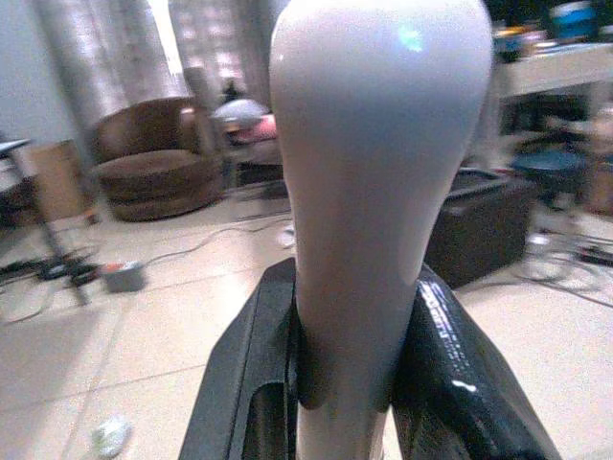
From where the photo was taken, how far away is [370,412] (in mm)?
77

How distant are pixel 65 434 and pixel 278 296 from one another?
1.177 meters

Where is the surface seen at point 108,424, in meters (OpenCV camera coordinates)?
(-0.487, 0.474, 0.927)

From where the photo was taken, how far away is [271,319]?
64mm

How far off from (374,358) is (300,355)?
1.3 centimetres

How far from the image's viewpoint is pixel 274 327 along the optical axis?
0.205 ft

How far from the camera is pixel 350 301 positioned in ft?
0.199

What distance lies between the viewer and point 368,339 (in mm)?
65

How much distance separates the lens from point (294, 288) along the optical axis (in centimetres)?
7.0

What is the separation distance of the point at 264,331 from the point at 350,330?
1.4cm

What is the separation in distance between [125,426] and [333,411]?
107.9cm

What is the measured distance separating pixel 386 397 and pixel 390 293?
0.027m

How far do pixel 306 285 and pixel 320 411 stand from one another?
28 millimetres

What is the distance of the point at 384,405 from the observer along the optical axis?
77mm

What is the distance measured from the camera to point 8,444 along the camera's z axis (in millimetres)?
947

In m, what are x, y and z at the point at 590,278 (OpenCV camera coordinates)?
(0.892, 0.158, 1.212)

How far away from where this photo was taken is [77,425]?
967 mm

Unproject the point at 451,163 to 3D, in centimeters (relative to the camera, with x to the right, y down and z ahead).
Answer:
(2.3, -1.1, 6.3)
